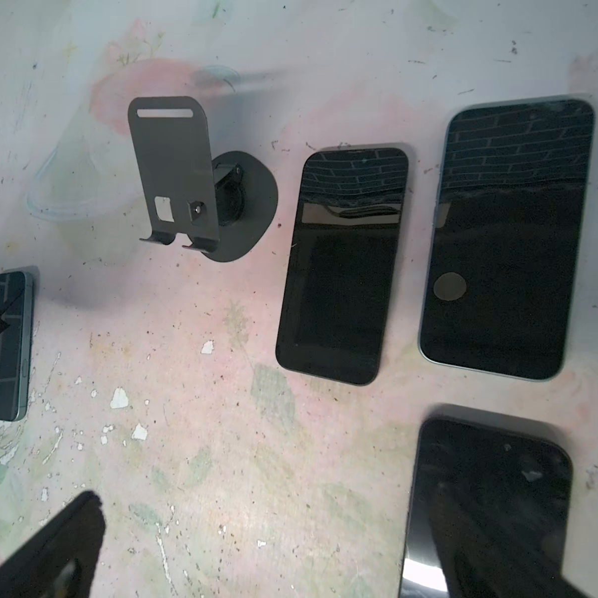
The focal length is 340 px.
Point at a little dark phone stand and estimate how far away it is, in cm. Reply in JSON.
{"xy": [212, 200], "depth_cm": 21.2}
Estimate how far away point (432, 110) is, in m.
0.224
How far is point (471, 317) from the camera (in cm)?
19.7
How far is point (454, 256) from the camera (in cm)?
20.3
